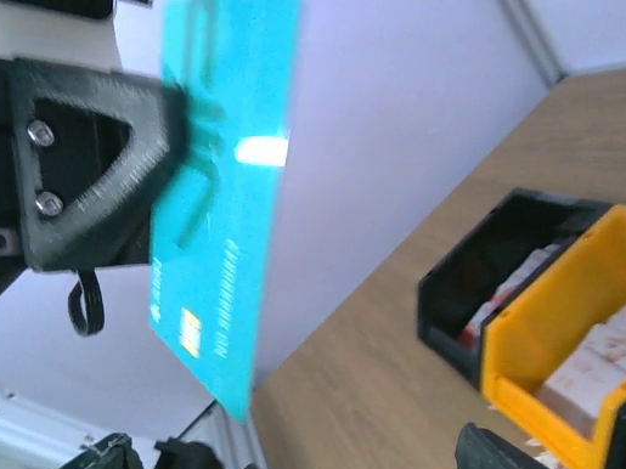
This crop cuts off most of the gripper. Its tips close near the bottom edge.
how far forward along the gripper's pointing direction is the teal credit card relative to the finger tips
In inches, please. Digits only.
1.4

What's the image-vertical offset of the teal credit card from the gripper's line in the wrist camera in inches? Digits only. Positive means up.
+2.9

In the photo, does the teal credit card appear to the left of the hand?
yep

